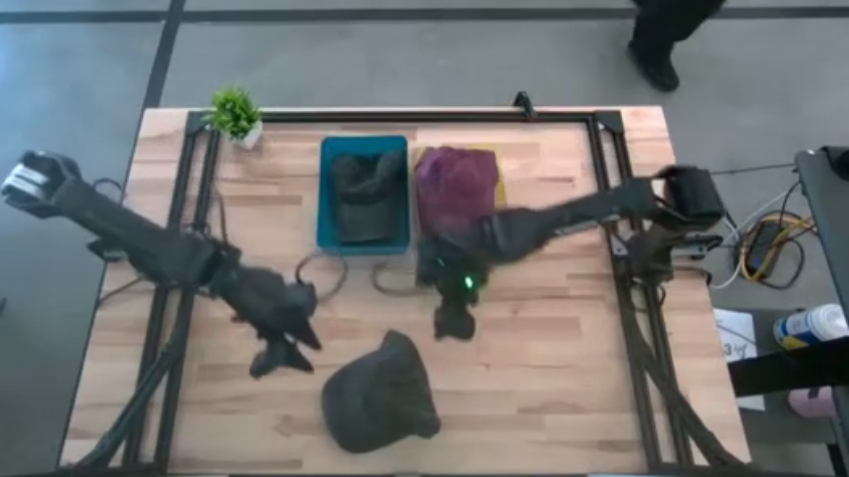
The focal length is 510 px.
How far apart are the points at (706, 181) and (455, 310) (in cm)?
39.6
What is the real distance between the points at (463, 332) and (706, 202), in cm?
38.0
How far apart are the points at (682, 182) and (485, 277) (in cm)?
31.4
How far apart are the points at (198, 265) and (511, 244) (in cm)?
44.5
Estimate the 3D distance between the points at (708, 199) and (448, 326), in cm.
39.7
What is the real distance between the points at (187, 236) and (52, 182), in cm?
20.5
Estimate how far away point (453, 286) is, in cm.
83.5
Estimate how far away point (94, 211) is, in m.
0.69
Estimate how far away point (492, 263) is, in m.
0.75
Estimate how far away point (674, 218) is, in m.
0.66
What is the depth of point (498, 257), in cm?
74.4
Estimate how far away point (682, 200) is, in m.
0.68
